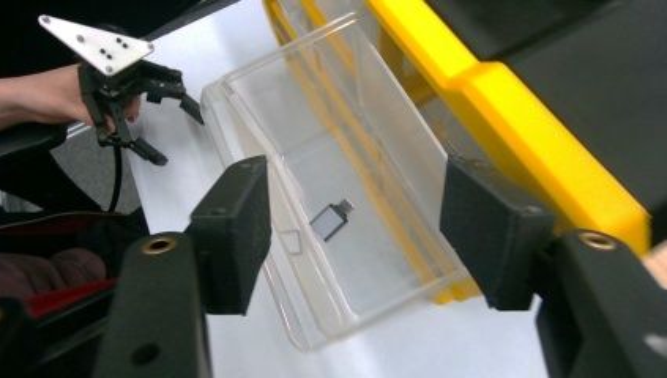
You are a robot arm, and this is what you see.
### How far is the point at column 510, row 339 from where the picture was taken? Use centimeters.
Its depth is about 36 centimeters.

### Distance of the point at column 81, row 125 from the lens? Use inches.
54 inches or so.

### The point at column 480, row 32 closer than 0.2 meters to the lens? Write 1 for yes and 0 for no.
1

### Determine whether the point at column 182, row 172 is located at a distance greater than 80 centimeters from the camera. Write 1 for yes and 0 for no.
0

